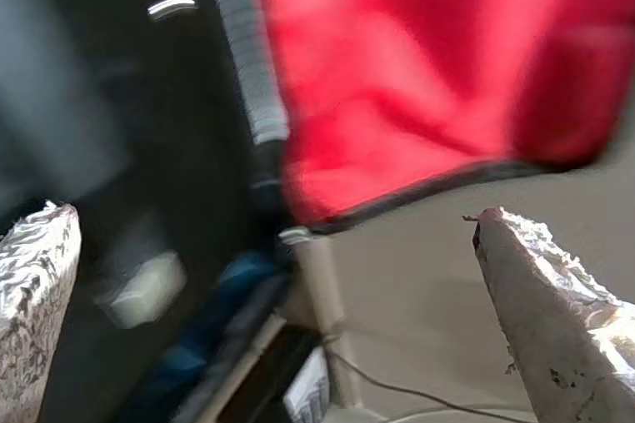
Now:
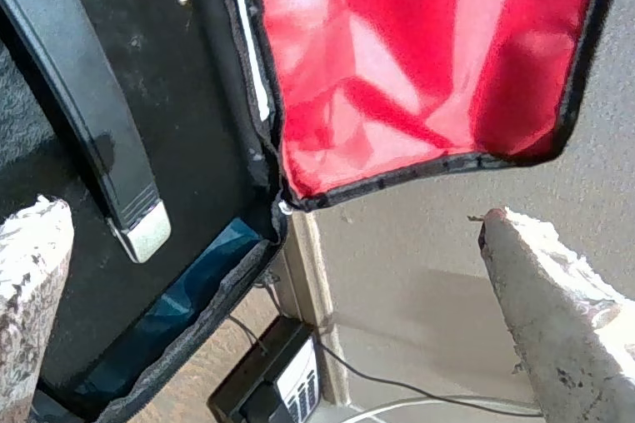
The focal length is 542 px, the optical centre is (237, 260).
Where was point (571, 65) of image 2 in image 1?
[631, 60]
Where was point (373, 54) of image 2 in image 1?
[395, 59]
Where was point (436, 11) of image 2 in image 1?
[469, 6]
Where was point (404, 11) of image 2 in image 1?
[432, 7]
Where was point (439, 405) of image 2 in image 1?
[460, 414]
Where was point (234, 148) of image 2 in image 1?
[235, 175]
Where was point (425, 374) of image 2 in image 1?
[443, 380]
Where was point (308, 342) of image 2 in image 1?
[316, 350]
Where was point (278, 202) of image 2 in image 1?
[287, 228]
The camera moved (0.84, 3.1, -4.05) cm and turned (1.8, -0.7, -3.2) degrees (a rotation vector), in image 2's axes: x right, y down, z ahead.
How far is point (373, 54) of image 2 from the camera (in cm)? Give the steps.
In image 1: (395, 59)
Lens distortion: small
Corrected for the turn = (395, 59) rotated by (-1.8, 0.7, 3.2) degrees = (411, 87)
Shift in x = 411 − 373 = 38 px
Pixels from centre = 411 − 237 = 174 px
Depth = (focal length × move right − pixels from centre × move ahead) / shift = (542 × 0.84 − 174 × (-4.05)) / 38 = (455.28 − (-704.7)) / 38 = 1159.98 / 38 = 30.5 cm
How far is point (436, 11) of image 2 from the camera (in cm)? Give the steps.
In image 1: (469, 6)
Lens distortion: small
Corrected for the turn = (469, 6) rotated by (-1.8, 0.7, 3.2) degrees = (487, 38)
Shift in x = 487 − 436 = 51 px
Pixels from centre = 487 − 237 = 250 px
Depth = (focal length × move right − pixels from centre × move ahead) / shift = (542 × 0.84 − 250 × (-4.05)) / 51 = (455.28 − (-1012.5)) / 51 = 1467.78 / 51 = 28.8 cm
